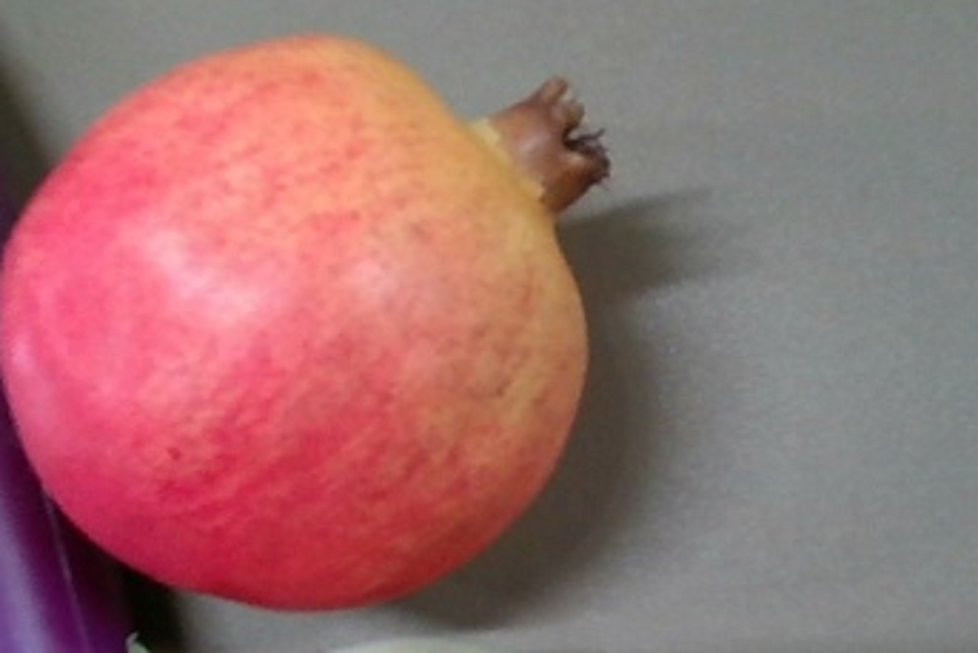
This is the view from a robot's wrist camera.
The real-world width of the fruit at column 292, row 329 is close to 7.7 centimetres.
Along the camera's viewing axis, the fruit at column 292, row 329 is 13.0 centimetres out.
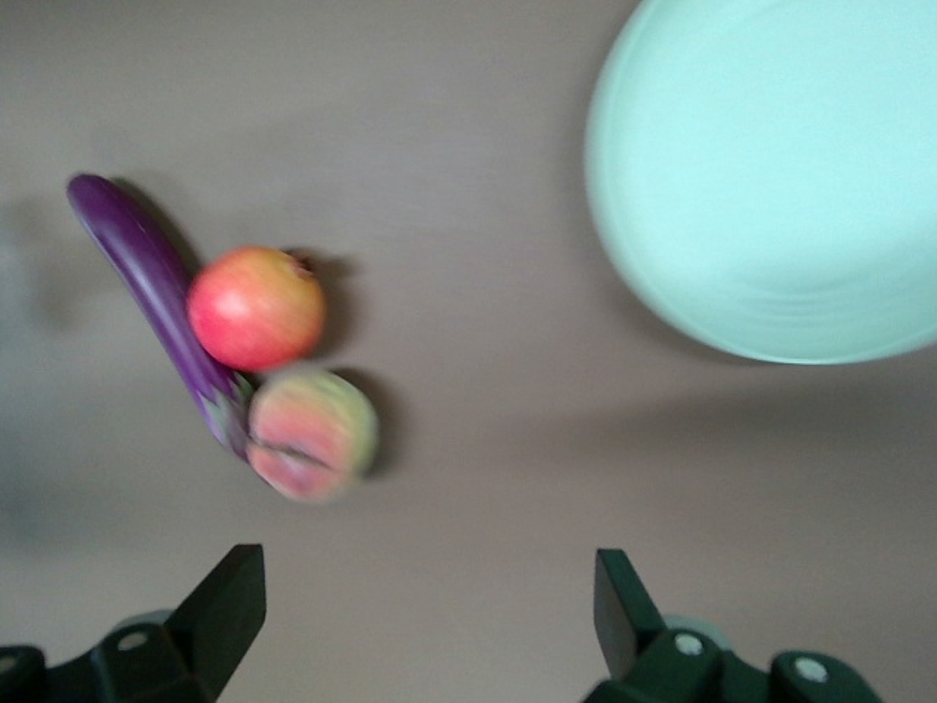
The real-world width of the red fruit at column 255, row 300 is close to 8.1 centimetres.
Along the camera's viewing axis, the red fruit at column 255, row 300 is 33.5 centimetres out.
